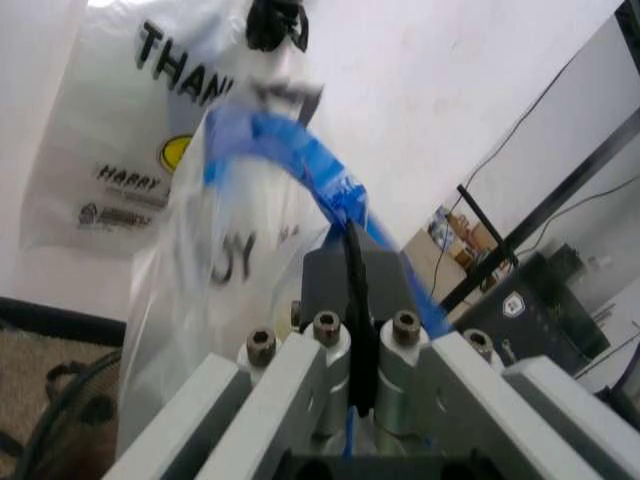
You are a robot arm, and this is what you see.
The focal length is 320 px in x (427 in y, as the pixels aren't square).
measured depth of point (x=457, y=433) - 0.070 m.
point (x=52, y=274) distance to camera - 0.487 m.
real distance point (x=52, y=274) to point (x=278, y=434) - 0.584 m.
